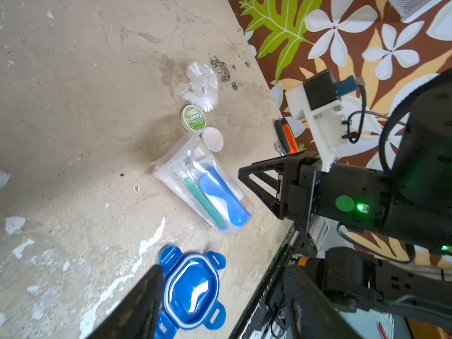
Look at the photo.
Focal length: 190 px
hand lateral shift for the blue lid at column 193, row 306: 4.6 centimeters left
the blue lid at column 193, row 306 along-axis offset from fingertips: 9.0 centimeters
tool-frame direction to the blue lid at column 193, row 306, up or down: down
